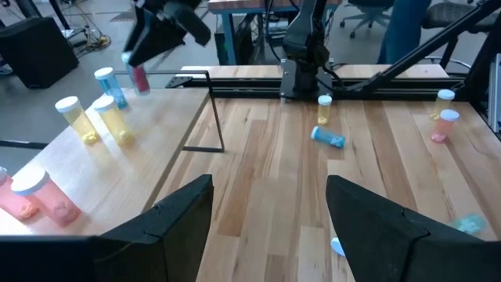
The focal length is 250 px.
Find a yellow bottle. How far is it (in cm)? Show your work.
Position in the image: (68, 106)
Edges: (64, 98), (90, 144)
Size in pixels = √((90 − 64)² + (144 − 98)²) = 53 px
Physical size ≈ 6.7 cm
Depth = focal length × physical size ÷ size in pixels = 250 × 6.7 ÷ 53 = 31.6 cm
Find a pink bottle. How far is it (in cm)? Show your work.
Position in the image: (34, 185)
Edges: (18, 173), (77, 216)
Size in pixels = √((77 − 18)² + (216 − 173)²) = 73 px
Physical size ≈ 6.6 cm
Depth = focal length × physical size ÷ size in pixels = 250 × 6.6 ÷ 73 = 22.6 cm
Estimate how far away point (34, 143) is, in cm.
201.5
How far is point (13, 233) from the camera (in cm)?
25.0
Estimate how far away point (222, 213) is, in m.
0.414
